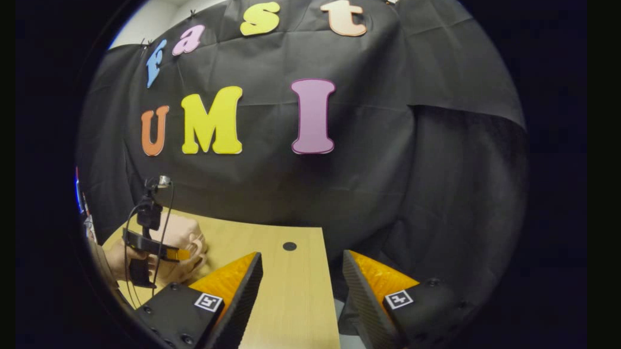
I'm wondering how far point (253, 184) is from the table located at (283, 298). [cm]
54.1

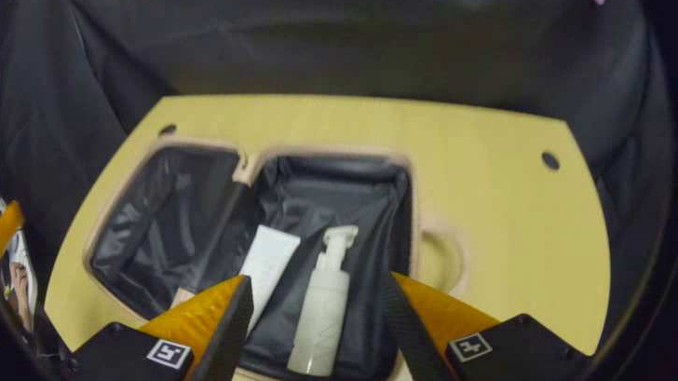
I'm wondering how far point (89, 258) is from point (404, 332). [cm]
46.2

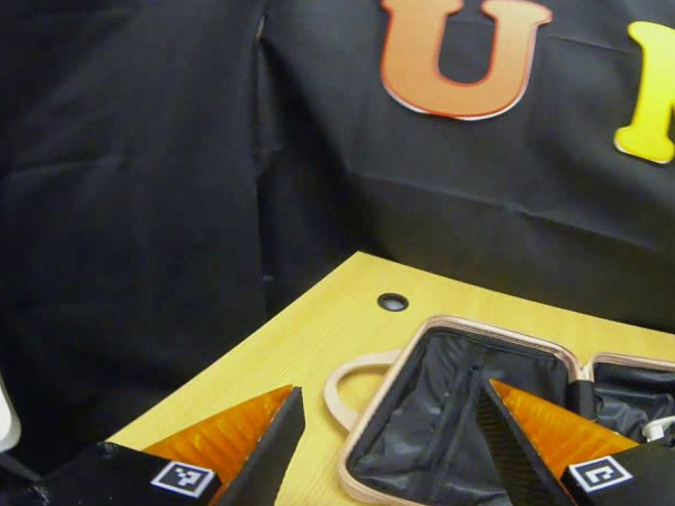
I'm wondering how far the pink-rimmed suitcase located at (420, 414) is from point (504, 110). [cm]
49.5

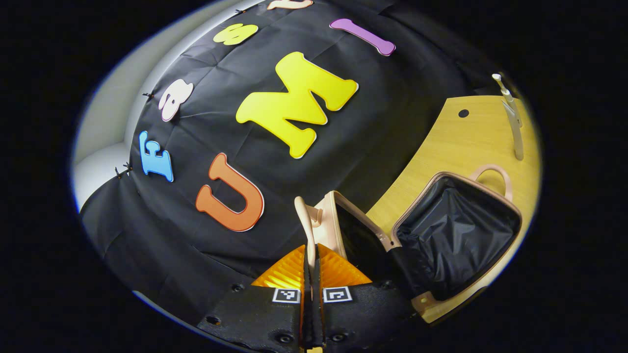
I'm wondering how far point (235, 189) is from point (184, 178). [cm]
25.2

